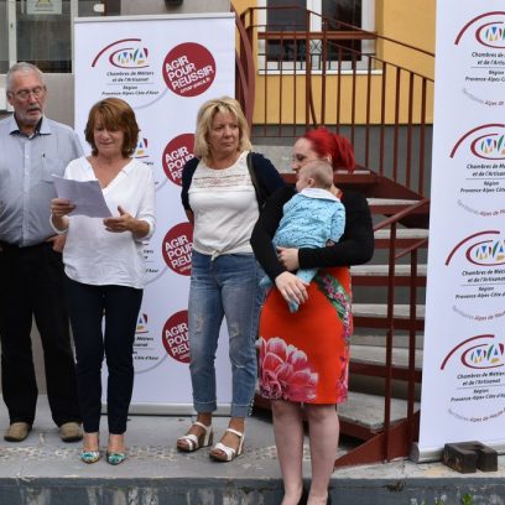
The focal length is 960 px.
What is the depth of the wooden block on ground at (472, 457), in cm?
426.2
